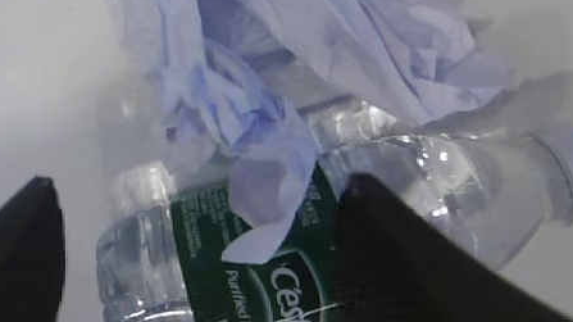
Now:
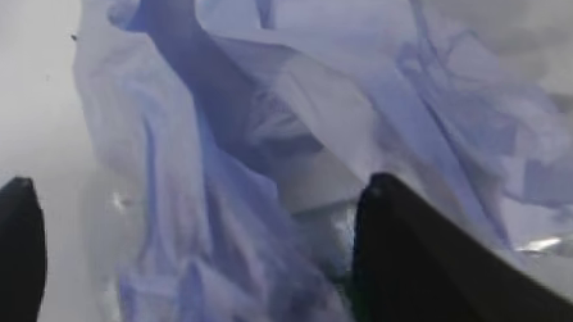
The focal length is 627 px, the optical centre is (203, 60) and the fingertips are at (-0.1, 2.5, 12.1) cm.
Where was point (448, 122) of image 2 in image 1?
[381, 24]
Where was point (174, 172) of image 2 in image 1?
[181, 33]
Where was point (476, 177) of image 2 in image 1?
[403, 60]
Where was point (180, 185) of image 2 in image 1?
[185, 39]
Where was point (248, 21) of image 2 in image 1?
out of view
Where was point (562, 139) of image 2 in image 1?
[468, 42]
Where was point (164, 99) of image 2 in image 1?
out of view
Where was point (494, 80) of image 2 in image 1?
out of view
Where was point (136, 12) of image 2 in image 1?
out of view
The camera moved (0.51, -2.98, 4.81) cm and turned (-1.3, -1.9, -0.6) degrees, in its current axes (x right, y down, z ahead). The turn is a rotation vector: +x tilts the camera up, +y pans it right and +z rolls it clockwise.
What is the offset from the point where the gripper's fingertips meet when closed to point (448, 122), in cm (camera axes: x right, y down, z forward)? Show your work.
Same point in image 1: (381, 24)
Lens distortion: small
Without the rotation = (381, 24) rotated by (1.3, 1.9, 0.6) degrees = (404, 11)
Parallax in y = 11 − 122 = -111 px
Pixels from centre = 11 − 60 = -49 px
Depth = (focal length × move down − pixels from centre × move ahead) ÷ parallax = (627 × (-2.98) − (-49) × 4.81) ÷ (-111) = (-1868.46 − (-235.69)) ÷ (-111) = -1632.77 ÷ (-111) = 14.7 cm
Right of the camera = (x − centre x) × depth ÷ focal length = (448 − 203) × 14.7 ÷ 627 = 5.7 cm
Down from the camera = (y − centre y) × depth ÷ focal length = (122 − 60) × 14.7 ÷ 627 = 1.5 cm
Offset = (right, down, depth) − fingertips = (5.7, 1.5, 14.7) − (-0.1, 2.5, 12.1) = (5.8, -1.0, 2.6) cm
Between the fingers? no
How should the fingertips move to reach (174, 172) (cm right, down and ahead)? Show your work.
Same point in image 1: (181, 33)
Lens distortion: small
Without the rotation = (181, 33) rotated by (1.3, 1.9, 0.6) degrees = (202, 19)
Parallax in y = 19 − 172 = -153 px
Pixels from centre = 19 − 60 = -41 px
Depth = (focal length × move down − pixels from centre × move ahead) ÷ parallax = (627 × (-2.98) − (-41) × 4.81) ÷ (-153) = (-1868.46 − (-197.21)) ÷ (-153) = -1671.25 ÷ (-153) = 10.9 cm
Right of the camera = (x − centre x) × depth ÷ focal length = (174 − 203) × 10.9 ÷ 627 = -0.5 cm
Down from the camera = (y − centre y) × depth ÷ focal length = (172 − 60) × 10.9 ÷ 627 = 1.9 cm
Offset = (right, down, depth) − fingertips = (-0.5, 1.9, 10.9) − (-0.1, 2.5, 12.1) = (-0.4, -0.6, -1.2) cm
Between the fingers? maybe
